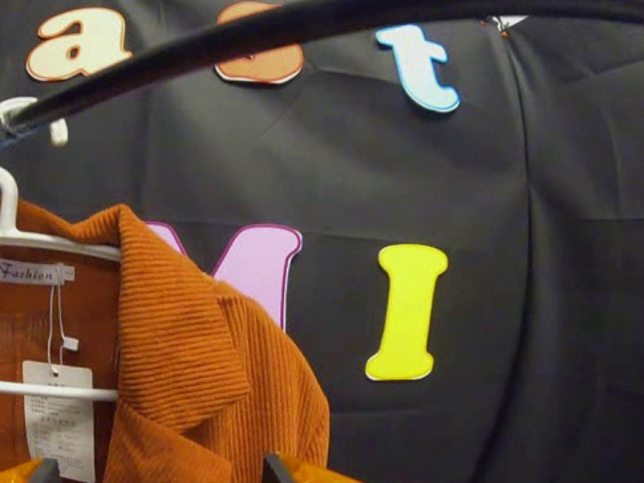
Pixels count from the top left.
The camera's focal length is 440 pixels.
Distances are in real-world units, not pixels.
Q: distance point <292, 205> and point <344, 45>
Tell me briefly.
A: Around 46.3 cm, point to point.
Q: From the camera, how far is point <294, 232>? Tell me briefly.
A: Somewhere near 78.9 cm.
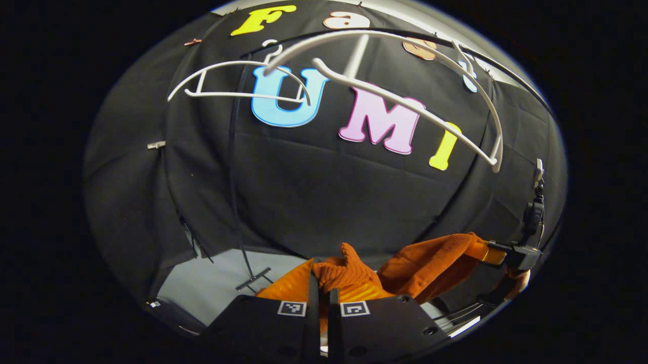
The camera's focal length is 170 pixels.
Q: distance point <211, 182> and point <271, 143>
Tell me briefly.
A: Around 46.1 cm, point to point.
Q: From the camera, how far is point <211, 182>? Tell me briefly.
A: Somewhere near 74.8 cm.
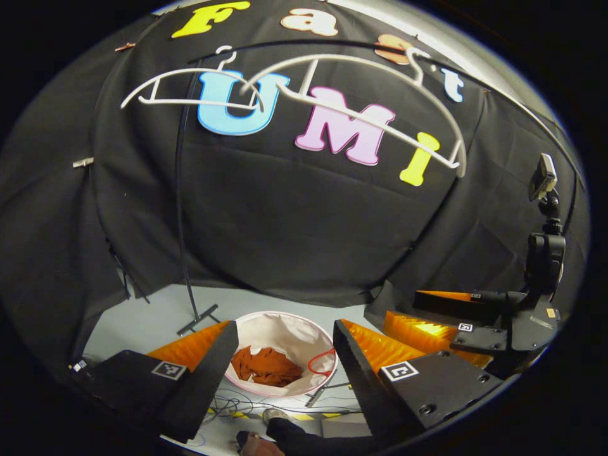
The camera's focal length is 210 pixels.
Q: distance point <443, 244> and point <342, 231>
Tell me briefly.
A: Around 63.6 cm, point to point.
Q: From the camera, how far is point <158, 291>? Tell me briefly.
A: Somewhere near 98.3 cm.
